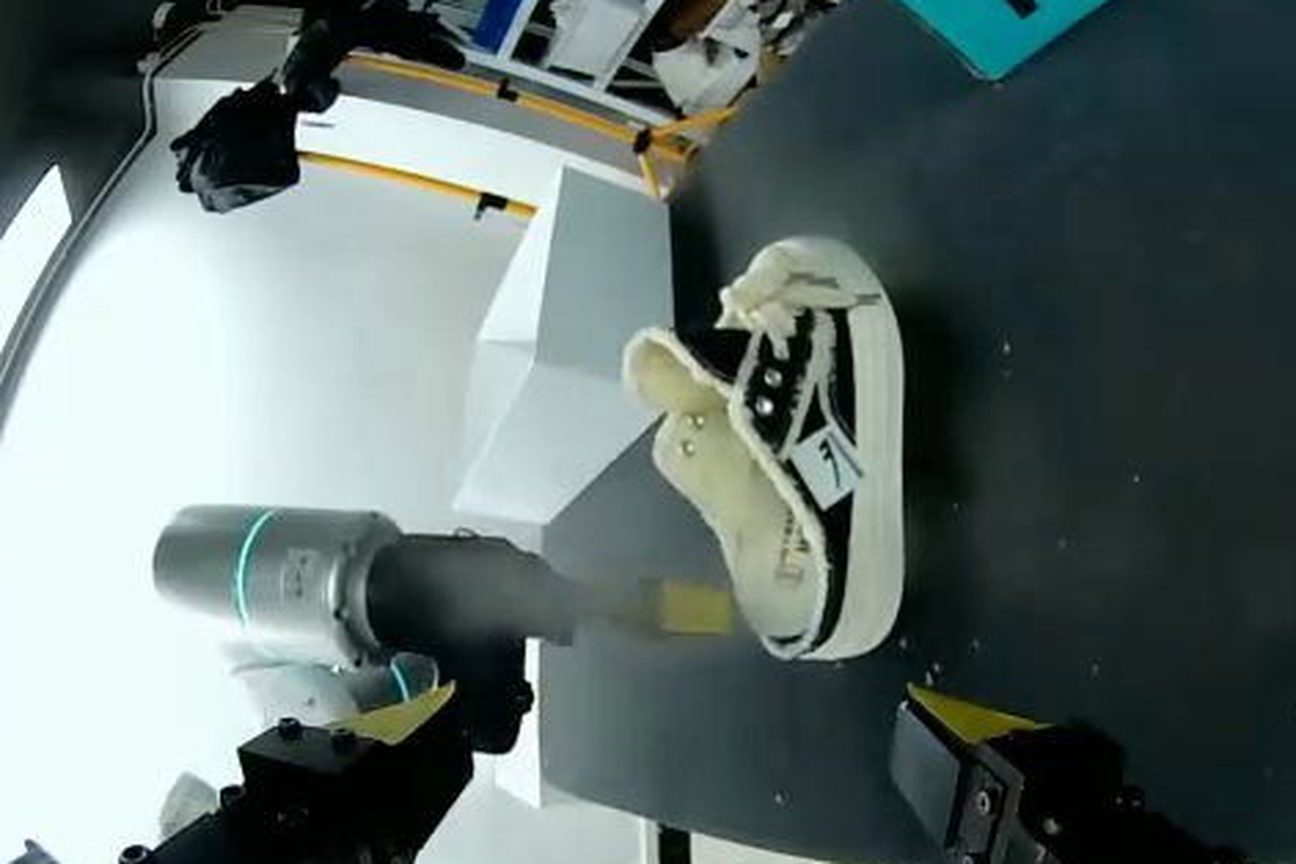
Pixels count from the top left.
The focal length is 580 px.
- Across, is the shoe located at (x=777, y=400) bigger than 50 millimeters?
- yes
